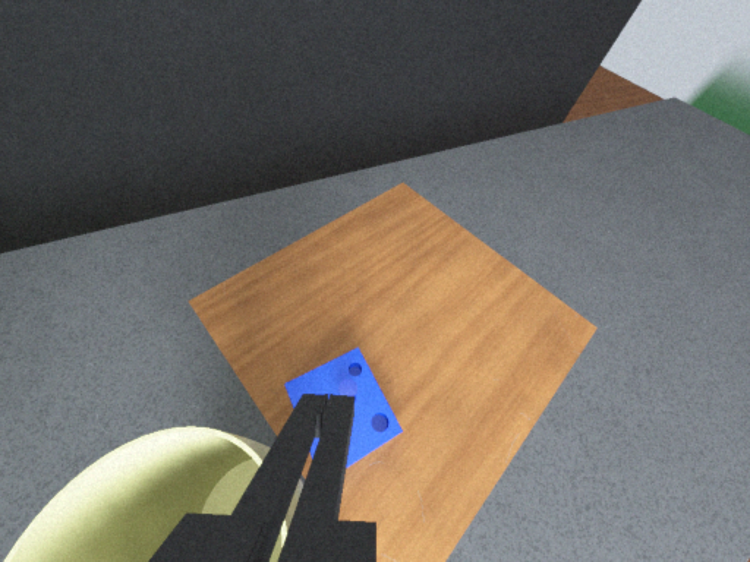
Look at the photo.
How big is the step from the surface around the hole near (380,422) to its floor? 1.0 centimetres
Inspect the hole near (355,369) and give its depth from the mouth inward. 1.2 centimetres
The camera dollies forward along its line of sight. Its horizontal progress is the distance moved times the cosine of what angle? 57°
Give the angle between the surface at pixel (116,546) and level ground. 88°
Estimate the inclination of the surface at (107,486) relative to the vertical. 0°
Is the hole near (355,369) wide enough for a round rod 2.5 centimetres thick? no
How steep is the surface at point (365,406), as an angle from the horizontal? 0°
